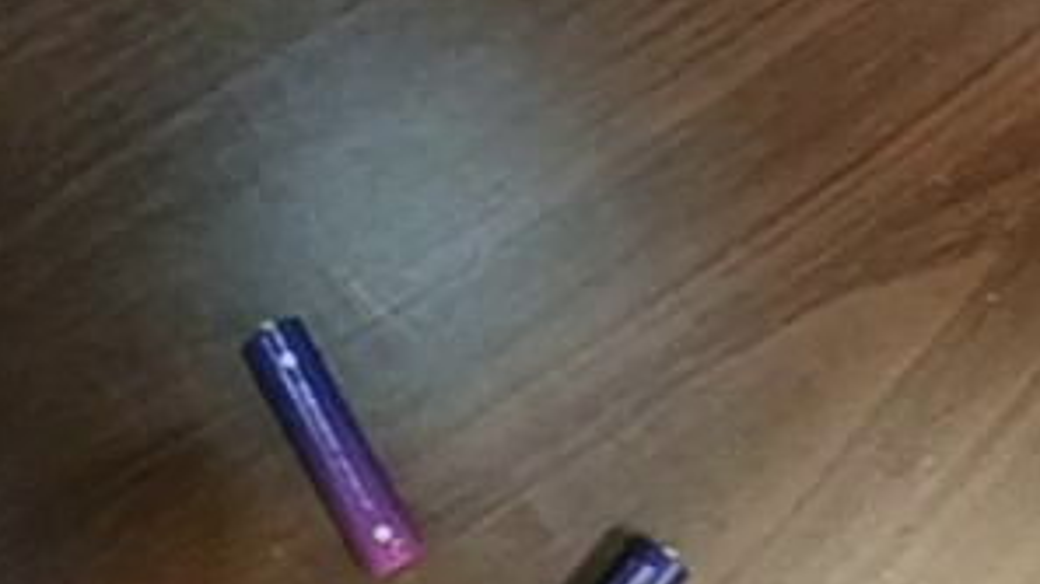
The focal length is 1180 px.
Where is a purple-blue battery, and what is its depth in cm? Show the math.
Position in the image: (281, 354)
Endpoints: (267, 327), (396, 567)
Size in the image = sqrt((396 - 267)**2 + (567 - 327)**2) = 272 px
True size ~ 4.3 cm
Depth = focal length * true size / size in the image = 1180 * 4.3 / 272 = 18.7 cm
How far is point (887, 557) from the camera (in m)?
0.195
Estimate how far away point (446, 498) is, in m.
0.187
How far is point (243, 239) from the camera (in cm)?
19.2
